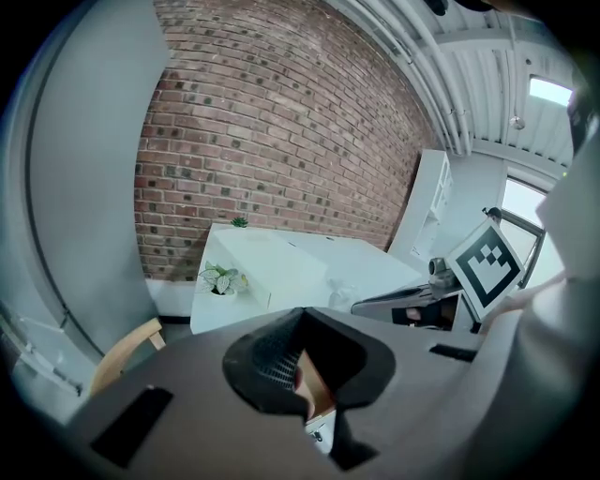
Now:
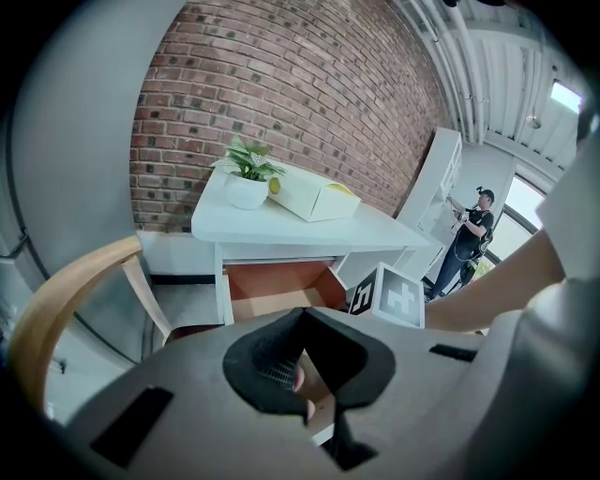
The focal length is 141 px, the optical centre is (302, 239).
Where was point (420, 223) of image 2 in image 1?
[415, 247]
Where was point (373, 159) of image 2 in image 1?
[358, 198]
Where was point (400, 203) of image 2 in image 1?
[393, 230]
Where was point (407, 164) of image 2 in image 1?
[395, 193]
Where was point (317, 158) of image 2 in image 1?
[301, 209]
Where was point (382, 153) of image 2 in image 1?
[366, 190]
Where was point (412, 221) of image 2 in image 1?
[407, 247]
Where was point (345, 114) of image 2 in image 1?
[324, 163]
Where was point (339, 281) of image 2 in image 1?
hidden
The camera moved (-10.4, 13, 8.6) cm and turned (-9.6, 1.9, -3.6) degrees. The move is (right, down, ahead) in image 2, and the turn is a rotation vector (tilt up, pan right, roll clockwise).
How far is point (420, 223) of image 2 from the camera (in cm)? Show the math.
Same point in image 1: (415, 247)
Lens distortion: too large to triangulate
Depth by eye ~ 140.0 cm
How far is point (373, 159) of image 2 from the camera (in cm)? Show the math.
Same point in image 1: (358, 198)
Lens distortion: too large to triangulate
Depth by eye ~ 93.8 cm
